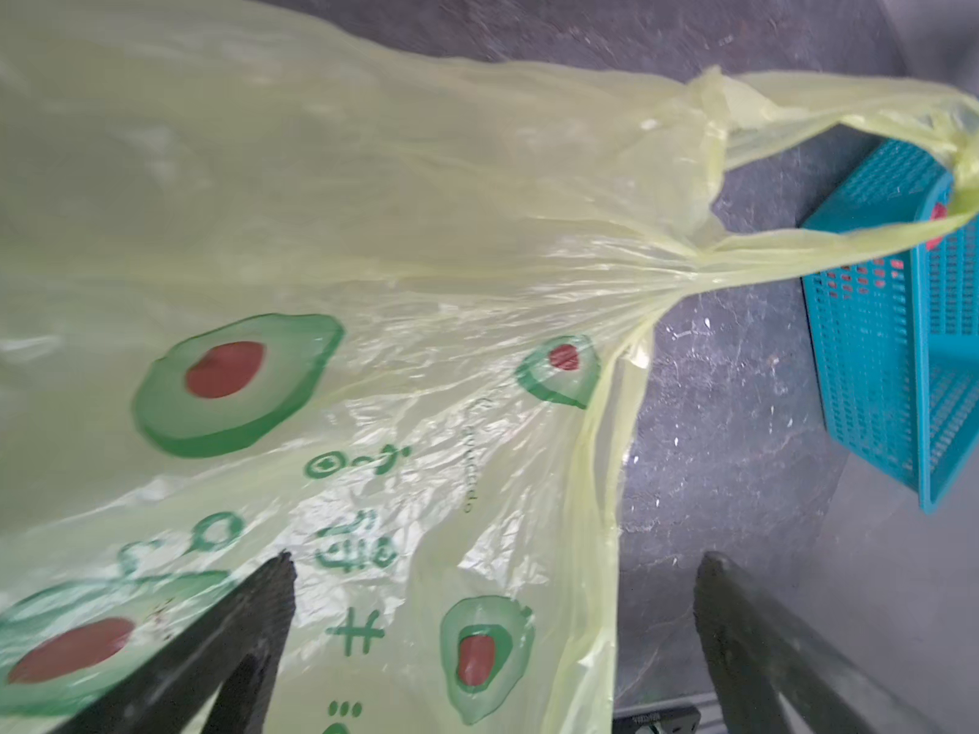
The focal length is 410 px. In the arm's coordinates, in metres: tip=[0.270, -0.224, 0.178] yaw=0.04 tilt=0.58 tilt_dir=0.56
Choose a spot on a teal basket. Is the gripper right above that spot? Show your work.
Teal basket: at (923, 317)
Spot straight below the gripper: (355, 396)
Error right in the image ~ 0.426 m
Error up in the image ~ 0.026 m
Image right, in the arm's axes = (cos(yaw), sin(yaw)) = (cos(0.04), sin(0.04)) = (0.999, 0.040)
Image up, in the arm's axes = (-sin(yaw), cos(yaw)) = (-0.040, 0.999)
Move = error right * image right + error up * image up = 0.426 * (0.999, 0.040) + 0.026 * (-0.040, 0.999) = (0.425, 0.043) m
Target = tip + move = (0.270, -0.224) + (0.425, 0.043) = (0.695, -0.181) m
Length of the move = sqrt(0.425**2 + 0.043**2) = 0.427 m
Lined up (within 0.02 m)? 0.427 >= 0.02, so no
